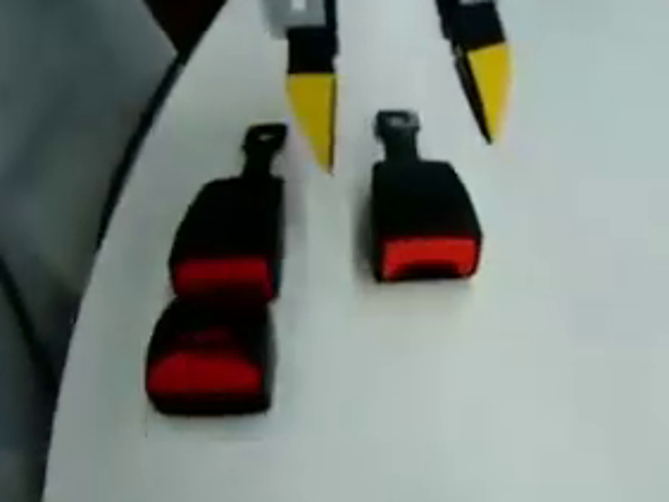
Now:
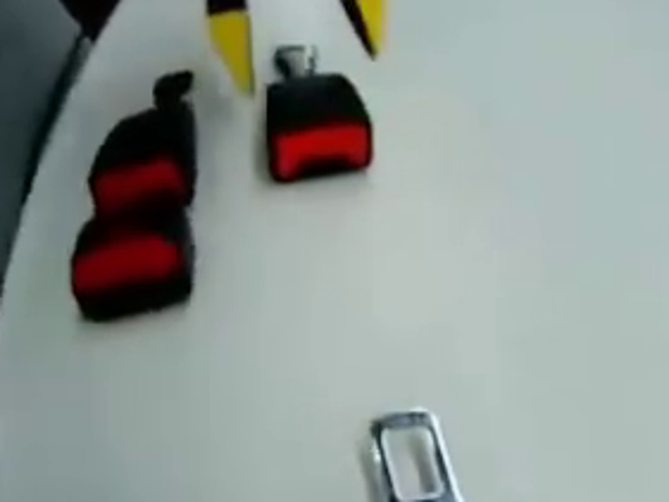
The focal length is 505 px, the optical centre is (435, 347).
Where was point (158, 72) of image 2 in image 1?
[248, 122]
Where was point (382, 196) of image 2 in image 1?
[482, 308]
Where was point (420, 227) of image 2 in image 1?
[517, 355]
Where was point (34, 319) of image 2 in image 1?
[101, 400]
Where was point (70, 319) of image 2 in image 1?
[141, 410]
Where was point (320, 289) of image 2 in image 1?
[408, 418]
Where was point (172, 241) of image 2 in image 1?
[257, 356]
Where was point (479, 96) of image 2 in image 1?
[587, 193]
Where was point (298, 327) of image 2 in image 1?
[383, 459]
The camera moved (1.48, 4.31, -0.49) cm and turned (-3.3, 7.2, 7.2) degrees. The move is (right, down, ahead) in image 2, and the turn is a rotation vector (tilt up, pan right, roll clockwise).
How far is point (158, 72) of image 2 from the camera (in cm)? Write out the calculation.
Match in image 1: (248, 122)
Lens distortion: too large to triangulate
Depth ≈ 28.9 cm
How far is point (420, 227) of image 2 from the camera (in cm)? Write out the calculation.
Match in image 1: (517, 355)
Lens distortion: small
Without the rotation = (517, 355) rotated by (3.3, -7.2, -7.2) degrees = (452, 320)
Parallax in y = 320 − 227 = 93 px
Pixels from centre = 320 − 347 = -27 px
Depth = (focal length × move down − pixels from centre × move ahead) ÷ parallax = (505 × 4.31 − (-27) × (-0.49)) ÷ 93 = (2176.55 − 13.23) ÷ 93 = 2163.32 ÷ 93 = 23.3 cm
